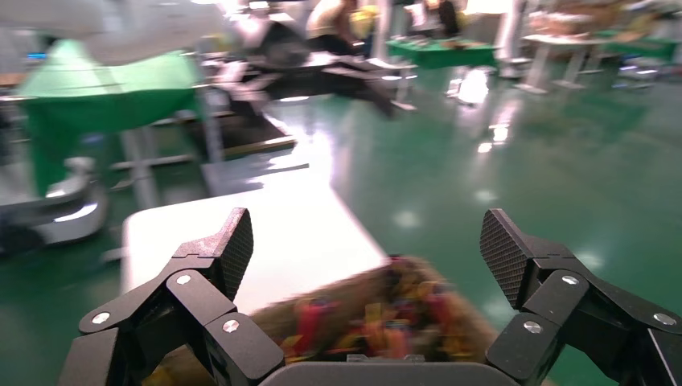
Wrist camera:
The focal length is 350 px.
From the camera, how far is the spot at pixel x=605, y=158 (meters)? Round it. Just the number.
2.8
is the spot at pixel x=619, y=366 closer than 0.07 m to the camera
Nope.
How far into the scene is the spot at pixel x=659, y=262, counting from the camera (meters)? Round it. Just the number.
1.8
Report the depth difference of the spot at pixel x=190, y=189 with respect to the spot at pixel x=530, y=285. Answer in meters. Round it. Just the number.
2.0
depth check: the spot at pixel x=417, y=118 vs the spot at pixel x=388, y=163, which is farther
spot at pixel x=417, y=118
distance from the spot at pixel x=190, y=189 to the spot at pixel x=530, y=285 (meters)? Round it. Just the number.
2.3
